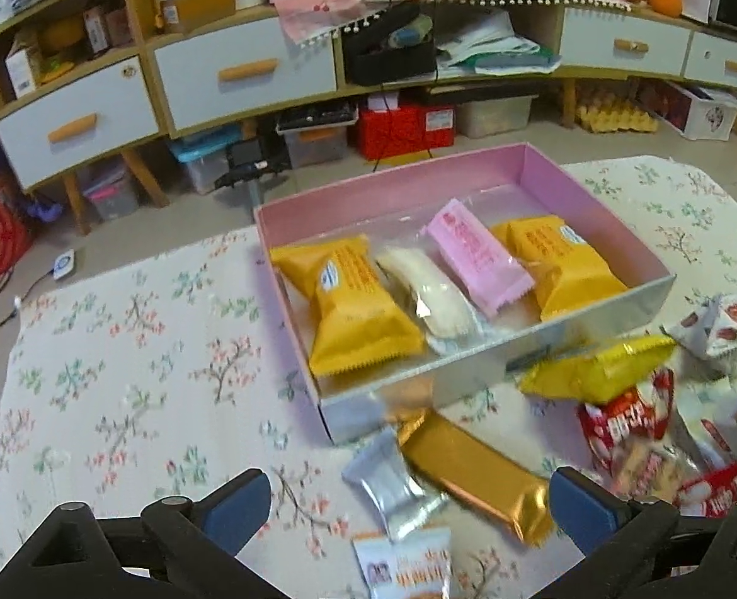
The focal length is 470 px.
3D dist the surface at <329, 204> to the surface at <288, 543>:
0.26 m.
3D dist the surface at <459, 569> to the surface at <351, 79>:
0.97 m.
3D dist the surface at <652, 588> to the surface at <154, 147>:
1.16 m.
the surface at <329, 204> depth:
0.38 m.
depth reading for the surface at <455, 562>:
0.21 m.
